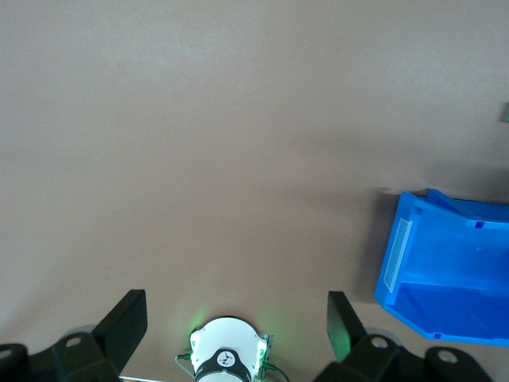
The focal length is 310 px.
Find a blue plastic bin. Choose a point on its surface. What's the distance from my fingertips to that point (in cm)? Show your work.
Where the fingertips would meet: at (237, 310), depth ≈ 16.4 cm
Blue plastic bin: at (444, 278), depth ≈ 68.3 cm
Forward = object depth - fingertip depth = 68.3 - 16.4 = 51.9 cm
Right of the fingertips ≈ 43.0 cm
Down from the fingertips ≈ 12.7 cm
Distance = sqrt(forward^2 + right^2 + down^2) = sqrt(51.9^2 + 43.0^2 + 12.7^2) = 68.6 cm
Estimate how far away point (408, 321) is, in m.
0.590
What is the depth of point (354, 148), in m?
0.596
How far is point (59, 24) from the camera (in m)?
0.539
